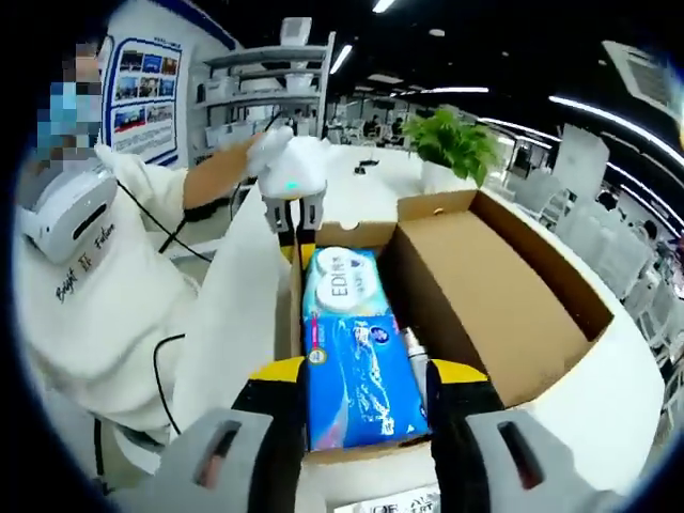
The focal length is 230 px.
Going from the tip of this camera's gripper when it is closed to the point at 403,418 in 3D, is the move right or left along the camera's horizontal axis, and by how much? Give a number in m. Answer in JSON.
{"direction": "right", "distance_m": 0.025}

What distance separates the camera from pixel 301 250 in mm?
303

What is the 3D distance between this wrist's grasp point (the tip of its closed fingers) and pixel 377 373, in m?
0.069

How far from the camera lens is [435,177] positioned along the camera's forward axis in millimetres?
714

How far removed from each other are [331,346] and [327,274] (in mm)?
100

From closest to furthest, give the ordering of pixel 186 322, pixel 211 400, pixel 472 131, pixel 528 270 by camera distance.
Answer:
pixel 211 400, pixel 528 270, pixel 186 322, pixel 472 131

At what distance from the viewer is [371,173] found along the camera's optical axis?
2.795 feet

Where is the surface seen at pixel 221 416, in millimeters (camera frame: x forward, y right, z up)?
(52, -47, -53)

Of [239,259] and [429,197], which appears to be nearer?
[429,197]

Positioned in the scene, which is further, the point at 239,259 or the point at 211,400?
the point at 239,259

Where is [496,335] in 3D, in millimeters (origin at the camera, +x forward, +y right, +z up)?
(171, 126, -68)

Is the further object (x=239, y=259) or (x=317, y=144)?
(x=239, y=259)

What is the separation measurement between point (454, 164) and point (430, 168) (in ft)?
0.356

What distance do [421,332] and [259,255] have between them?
0.305 metres

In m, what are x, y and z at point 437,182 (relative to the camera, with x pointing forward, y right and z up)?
(0.722, 0.274, 0.276)

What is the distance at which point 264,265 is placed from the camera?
365 mm

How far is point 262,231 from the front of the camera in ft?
1.480

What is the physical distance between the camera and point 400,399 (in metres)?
0.163

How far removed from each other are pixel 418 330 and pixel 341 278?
0.374ft

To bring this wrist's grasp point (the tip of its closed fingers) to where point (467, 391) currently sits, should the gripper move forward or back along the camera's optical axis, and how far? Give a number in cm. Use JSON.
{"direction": "back", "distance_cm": 5.6}

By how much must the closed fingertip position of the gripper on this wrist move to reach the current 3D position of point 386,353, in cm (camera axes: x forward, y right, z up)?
(7.0, 1.4, -3.1)

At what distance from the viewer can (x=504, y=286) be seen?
0.209 metres

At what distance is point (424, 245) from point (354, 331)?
0.144 meters

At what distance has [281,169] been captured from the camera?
7.52 inches

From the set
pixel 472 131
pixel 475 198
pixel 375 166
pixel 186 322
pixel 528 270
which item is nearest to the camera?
pixel 528 270

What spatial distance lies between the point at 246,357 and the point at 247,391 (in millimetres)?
191

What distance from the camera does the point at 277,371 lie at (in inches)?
3.57
